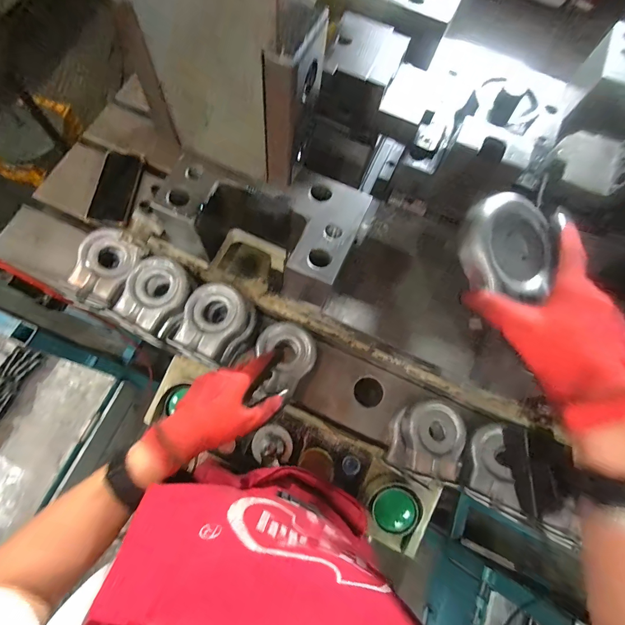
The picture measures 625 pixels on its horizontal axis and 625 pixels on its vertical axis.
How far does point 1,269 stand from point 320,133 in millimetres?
592

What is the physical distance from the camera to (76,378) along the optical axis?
90.3cm

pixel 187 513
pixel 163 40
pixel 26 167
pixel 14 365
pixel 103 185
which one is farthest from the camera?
pixel 26 167

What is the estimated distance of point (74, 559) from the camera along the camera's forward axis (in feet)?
0.914

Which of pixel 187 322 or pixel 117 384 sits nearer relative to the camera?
pixel 187 322

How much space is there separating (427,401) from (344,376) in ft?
0.451

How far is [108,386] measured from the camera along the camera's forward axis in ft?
3.023

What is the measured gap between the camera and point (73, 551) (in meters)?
0.280

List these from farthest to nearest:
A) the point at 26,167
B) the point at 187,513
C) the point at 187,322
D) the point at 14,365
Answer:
the point at 26,167, the point at 14,365, the point at 187,322, the point at 187,513

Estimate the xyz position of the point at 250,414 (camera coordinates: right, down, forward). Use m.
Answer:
(-0.067, 0.110, 0.360)

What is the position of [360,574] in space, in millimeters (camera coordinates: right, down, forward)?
(34, 188, 242)

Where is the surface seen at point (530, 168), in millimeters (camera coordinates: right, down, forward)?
(301, -199, 500)

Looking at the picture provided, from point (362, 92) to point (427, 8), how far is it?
0.222 meters

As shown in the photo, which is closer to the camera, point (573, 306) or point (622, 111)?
point (573, 306)

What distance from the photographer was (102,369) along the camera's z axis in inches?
36.88

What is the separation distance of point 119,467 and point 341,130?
1.575 ft

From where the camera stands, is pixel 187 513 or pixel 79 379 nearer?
pixel 187 513

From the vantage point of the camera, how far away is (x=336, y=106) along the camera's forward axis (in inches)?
17.97

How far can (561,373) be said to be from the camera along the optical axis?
25.5 cm

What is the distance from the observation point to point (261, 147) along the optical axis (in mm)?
245

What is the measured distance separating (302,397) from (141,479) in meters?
0.298

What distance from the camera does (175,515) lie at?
0.783 feet

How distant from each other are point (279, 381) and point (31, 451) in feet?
2.565
